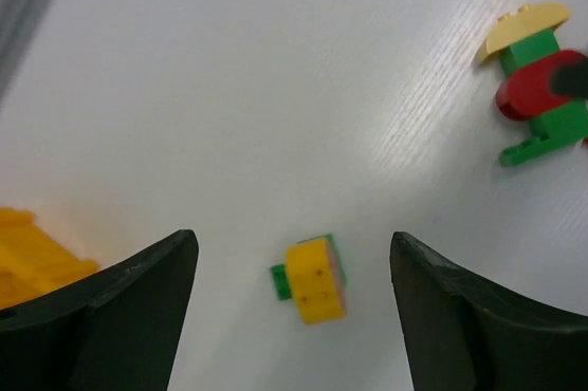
In pixel coordinates, is x of the yellow curved lego located at column 548, row 15 minus x of the long yellow lego located at column 312, row 268 positive or negative?
a) positive b) negative
a

Discarding the one that sits higher in the picture, which of the long yellow lego located at column 312, row 268 or the green lego located at column 538, row 45 is kept?
a) the green lego b) the long yellow lego
b

To guard the green lego located at column 538, row 45 against a sideways collision with the long yellow lego located at column 312, row 268, on which side of the green lego located at column 538, row 45 should a bumper go, right or left?
a) right b) left
b

Turn the image a quarter turn anticlockwise: which of the green lego located at column 538, row 45 or the long yellow lego located at column 312, row 268 is then nearer the right-hand edge?
a) the green lego b) the long yellow lego
b

Annotating this image, I draw a line starting at the gripper and ending at the green lego located at column 538, row 45. Does it head left or right?
a) left b) right
b

Which direction of camera yaw, right or left, would take the yellow curved lego located at column 548, row 15 farther from the middle of the image?
a) right b) left
b

